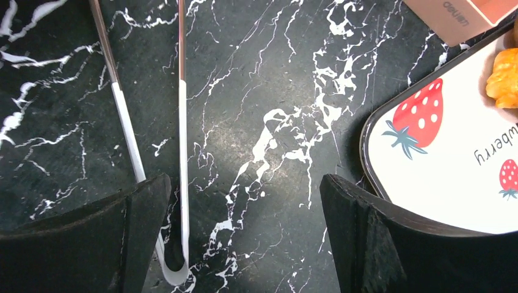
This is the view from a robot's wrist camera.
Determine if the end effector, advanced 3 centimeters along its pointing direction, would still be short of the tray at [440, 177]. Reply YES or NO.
YES.
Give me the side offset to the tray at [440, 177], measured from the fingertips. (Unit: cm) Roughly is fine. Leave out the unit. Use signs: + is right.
+19
